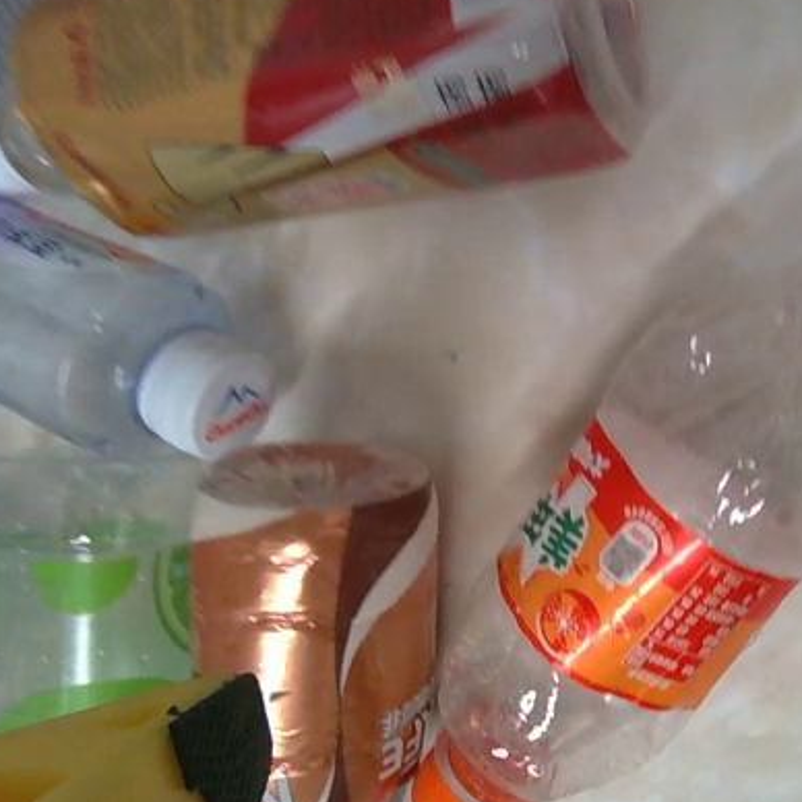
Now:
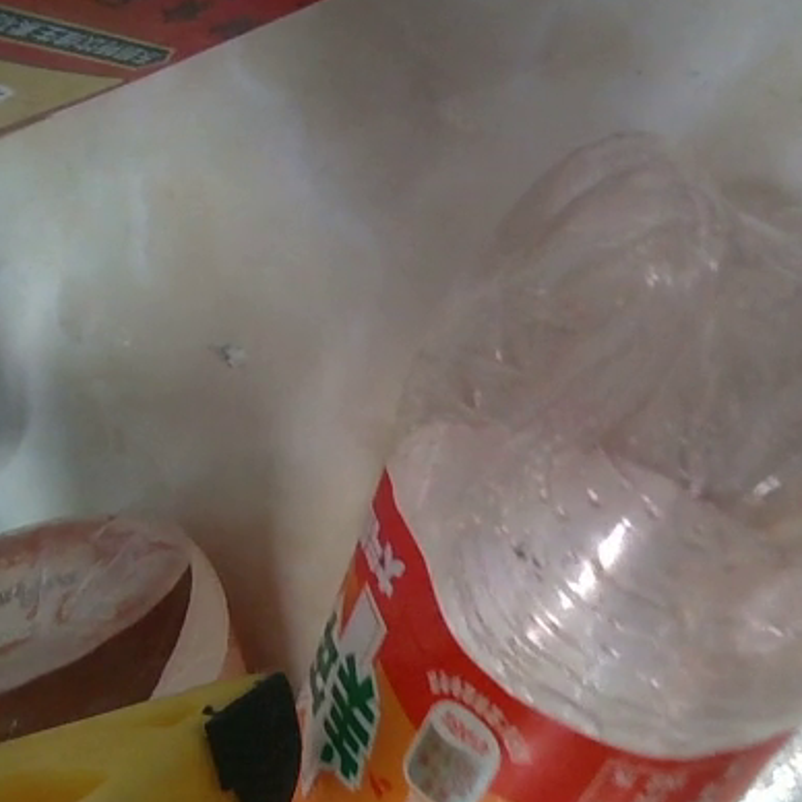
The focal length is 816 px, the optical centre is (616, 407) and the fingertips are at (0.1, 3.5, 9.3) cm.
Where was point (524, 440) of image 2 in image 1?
[684, 411]
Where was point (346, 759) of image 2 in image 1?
[558, 559]
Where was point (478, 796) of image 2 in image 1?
[639, 572]
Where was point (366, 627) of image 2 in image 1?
[580, 493]
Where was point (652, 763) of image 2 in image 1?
[730, 565]
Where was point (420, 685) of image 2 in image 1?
[618, 514]
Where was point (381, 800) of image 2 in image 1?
[581, 576]
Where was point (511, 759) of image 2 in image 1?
[662, 553]
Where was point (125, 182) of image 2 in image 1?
[417, 246]
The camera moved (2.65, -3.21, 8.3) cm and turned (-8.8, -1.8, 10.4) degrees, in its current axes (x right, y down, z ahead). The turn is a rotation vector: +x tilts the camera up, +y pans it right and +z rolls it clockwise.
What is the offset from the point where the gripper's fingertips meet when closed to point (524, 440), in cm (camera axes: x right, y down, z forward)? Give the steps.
Same point in image 1: (684, 411)
Lens distortion: small
Corrected for the turn = (684, 411) rotated by (8.8, 1.8, -10.4) degrees = (699, 270)
Parallax in x = 699 - 524 = 175 px
Pixels from centre = 699 - 616 = 83 px
Depth = (focal length * move right - pixels from centre * move ahead) / parallax = (816 * 2.65 - 83 * 8.3) / 175 = (2162.4 - 688.9) / 175 = 1473.5 / 175 = 8.4 cm
Right of the camera = (x - centre x) * depth / focal length = (524 - 616) * 8.4 / 816 = -0.9 cm
Down from the camera = (y - centre y) * depth / focal length = (440 - 407) * 8.4 / 816 = 0.3 cm
From the fingertips = (right, down, depth) - fingertips = (-0.9, 0.3, 8.4) - (0.1, 3.5, 9.3) = (-1.0, -3.2, -0.9) cm
Would closing now pinch that exact spot? no
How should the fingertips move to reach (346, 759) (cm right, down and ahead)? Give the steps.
Same point in image 1: (558, 559)
Lens distortion: small
Corrected for the turn = (558, 559) rotated by (8.8, 1.8, -10.4) degrees = (601, 438)
Parallax in y = 438 - 759 = -321 px
Pixels from centre = 438 - 407 = 31 px
Depth = (focal length * move down - pixels from centre * move ahead) / parallax = (816 * (-3.21) - 31 * 8.3) / (-321) = (-2619.36 - 257.3) / (-321) = -2876.66 / (-321) = 9.0 cm
Right of the camera = (x - centre x) * depth / focal length = (346 - 616) * 9.0 / 816 = -3.0 cm
Down from the camera = (y - centre y) * depth / focal length = (759 - 407) * 9.0 / 816 = 3.9 cm
From the fingertips = (right, down, depth) - fingertips = (-3.0, 3.9, 9.0) - (0.1, 3.5, 9.3) = (-3.1, 0.4, -0.3) cm
Would closing now pinch that exact spot? maybe
